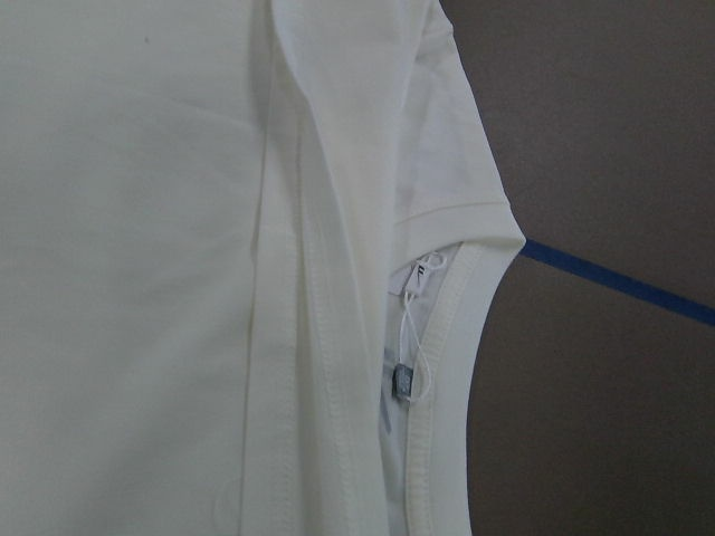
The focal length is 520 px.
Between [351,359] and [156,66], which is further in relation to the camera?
[156,66]

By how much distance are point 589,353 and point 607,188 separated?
0.097 meters

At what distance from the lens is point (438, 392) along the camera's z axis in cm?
23.5

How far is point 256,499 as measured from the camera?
20.4 centimetres

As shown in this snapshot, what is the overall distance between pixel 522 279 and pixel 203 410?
0.164 metres

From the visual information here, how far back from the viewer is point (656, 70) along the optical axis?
1.069ft

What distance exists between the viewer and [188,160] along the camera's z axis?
24.0 cm

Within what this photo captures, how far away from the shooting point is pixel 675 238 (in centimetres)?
29.0

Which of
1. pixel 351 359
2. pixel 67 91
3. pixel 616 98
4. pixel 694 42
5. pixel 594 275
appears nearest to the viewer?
pixel 351 359

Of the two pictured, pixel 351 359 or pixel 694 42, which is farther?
pixel 694 42

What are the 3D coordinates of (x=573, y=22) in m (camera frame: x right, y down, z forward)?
(0.135, -0.153, 0.324)

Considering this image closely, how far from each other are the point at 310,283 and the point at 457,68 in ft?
0.485

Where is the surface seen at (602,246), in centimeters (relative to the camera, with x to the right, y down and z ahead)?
(13.2, -1.1, 27.9)

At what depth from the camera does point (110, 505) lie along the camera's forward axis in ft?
0.644

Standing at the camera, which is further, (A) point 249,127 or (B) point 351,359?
(A) point 249,127

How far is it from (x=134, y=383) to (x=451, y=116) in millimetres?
198

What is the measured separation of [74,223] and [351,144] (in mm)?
129

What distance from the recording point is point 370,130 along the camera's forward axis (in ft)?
0.836

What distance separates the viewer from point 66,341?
20.8cm

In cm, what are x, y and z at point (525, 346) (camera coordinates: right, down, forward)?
(8.2, 3.9, 25.3)

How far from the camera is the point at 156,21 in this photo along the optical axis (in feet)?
0.851

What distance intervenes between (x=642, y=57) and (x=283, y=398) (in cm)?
30.4

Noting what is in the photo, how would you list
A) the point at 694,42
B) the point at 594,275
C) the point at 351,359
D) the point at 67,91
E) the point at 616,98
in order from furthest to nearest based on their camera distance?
the point at 694,42 → the point at 616,98 → the point at 594,275 → the point at 67,91 → the point at 351,359
